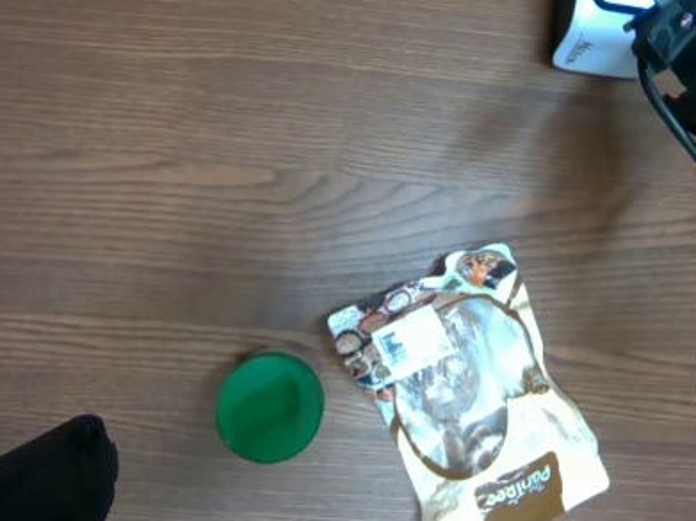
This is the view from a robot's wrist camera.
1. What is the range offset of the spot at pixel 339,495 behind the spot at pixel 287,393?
7.9 cm.
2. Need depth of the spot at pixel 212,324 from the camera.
44.9 cm.
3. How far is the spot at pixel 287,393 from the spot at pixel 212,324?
11.1 cm.
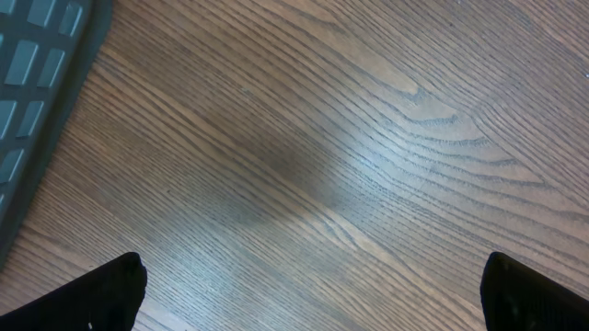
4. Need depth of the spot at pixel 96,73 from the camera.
24.1 cm.
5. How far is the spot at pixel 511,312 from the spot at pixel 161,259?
25.7 cm.
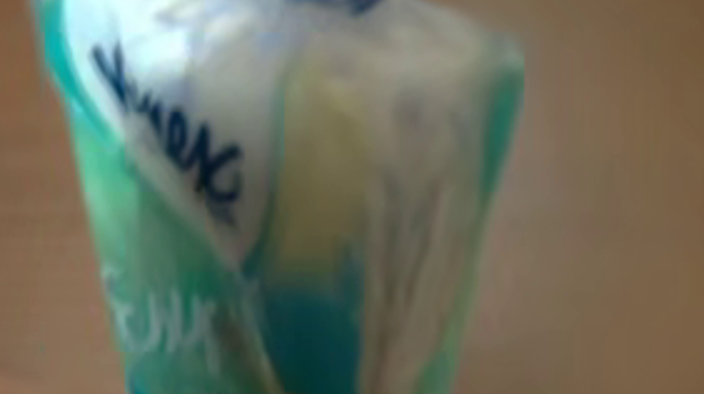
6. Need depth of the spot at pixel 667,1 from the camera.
37.3 cm.
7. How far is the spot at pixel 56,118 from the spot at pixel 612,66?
25.5 cm.
